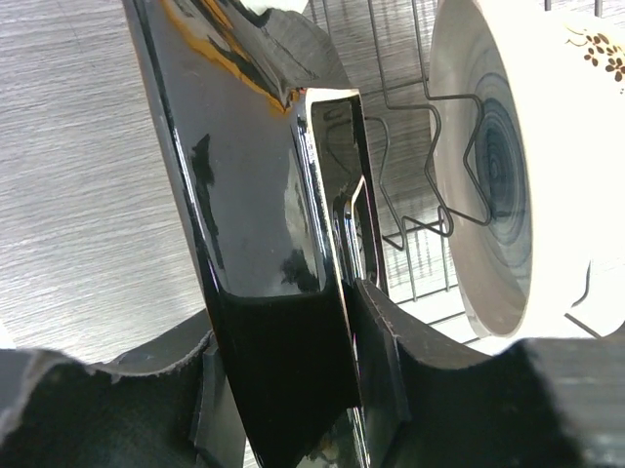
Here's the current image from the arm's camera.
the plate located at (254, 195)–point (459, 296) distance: 31.8 centimeters.
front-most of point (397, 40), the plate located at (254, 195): The plate located at (254, 195).
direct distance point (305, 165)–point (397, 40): 24.1 centimeters.
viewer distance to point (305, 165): 8.6 centimeters.
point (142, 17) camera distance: 7.1 centimeters.
